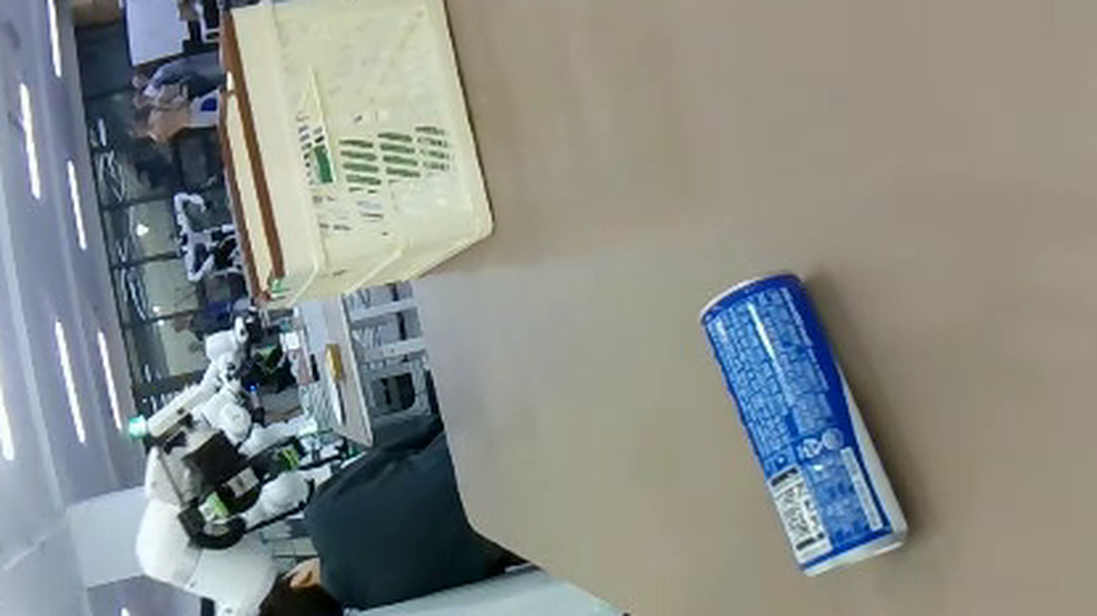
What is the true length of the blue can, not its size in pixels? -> 5.2 inches
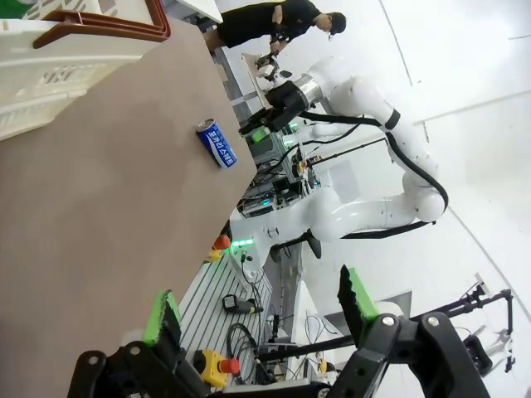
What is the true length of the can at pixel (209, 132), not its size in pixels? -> 5.6 inches
